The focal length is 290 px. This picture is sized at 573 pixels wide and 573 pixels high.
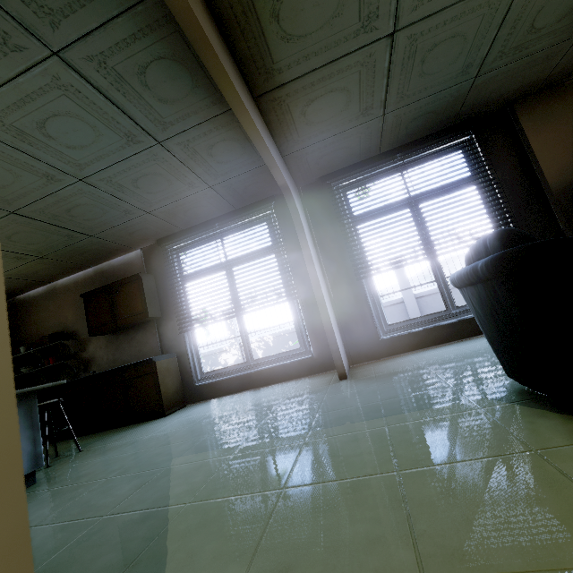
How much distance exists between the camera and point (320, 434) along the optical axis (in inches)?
70.9

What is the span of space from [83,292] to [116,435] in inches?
116

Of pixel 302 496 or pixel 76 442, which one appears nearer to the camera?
pixel 302 496

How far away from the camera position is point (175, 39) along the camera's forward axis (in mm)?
1992

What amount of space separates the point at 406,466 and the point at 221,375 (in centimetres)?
368

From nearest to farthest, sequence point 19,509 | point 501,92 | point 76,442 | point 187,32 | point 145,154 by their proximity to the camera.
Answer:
point 19,509 < point 187,32 < point 145,154 < point 76,442 < point 501,92

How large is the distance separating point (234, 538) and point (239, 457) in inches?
30.5

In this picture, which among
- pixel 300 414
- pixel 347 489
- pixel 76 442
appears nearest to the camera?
pixel 347 489

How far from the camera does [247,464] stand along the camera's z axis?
1.65m

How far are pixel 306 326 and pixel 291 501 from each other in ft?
10.2

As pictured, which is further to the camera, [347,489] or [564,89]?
[564,89]

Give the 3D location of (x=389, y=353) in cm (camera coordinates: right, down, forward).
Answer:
(140, 91, 392)

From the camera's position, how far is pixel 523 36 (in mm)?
2764

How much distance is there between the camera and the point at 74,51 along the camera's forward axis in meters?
1.90

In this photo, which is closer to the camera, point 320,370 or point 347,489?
point 347,489

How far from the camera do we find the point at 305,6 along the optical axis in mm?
2006

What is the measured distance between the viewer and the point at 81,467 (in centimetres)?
256

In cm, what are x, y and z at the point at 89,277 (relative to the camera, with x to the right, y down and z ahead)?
(-368, -18, 534)

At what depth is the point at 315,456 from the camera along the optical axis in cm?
152

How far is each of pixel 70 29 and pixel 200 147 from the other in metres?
1.36

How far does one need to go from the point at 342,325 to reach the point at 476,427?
9.05 ft

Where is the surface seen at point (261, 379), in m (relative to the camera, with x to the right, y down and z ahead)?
(-0.37, 1.40, 4.33)

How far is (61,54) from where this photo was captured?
6.22 ft
